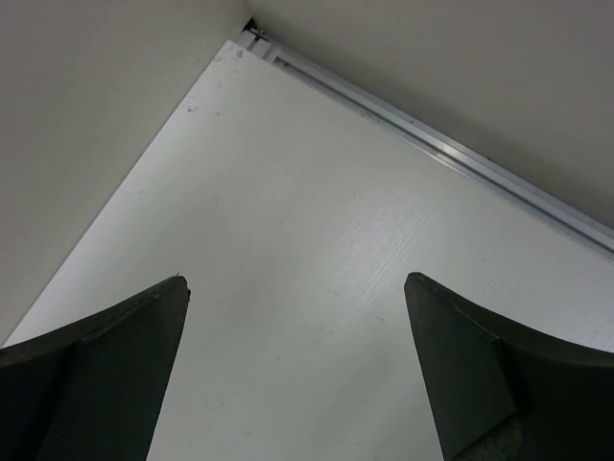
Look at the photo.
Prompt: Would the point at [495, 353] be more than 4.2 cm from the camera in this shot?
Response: Yep.

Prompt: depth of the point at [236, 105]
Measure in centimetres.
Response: 50.2 cm.

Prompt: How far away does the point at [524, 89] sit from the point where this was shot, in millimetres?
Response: 312 mm.

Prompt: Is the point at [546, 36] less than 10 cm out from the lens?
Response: Nope.

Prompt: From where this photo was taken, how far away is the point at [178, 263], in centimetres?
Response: 47.8 cm.

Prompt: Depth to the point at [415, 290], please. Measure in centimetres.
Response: 13.6 cm.

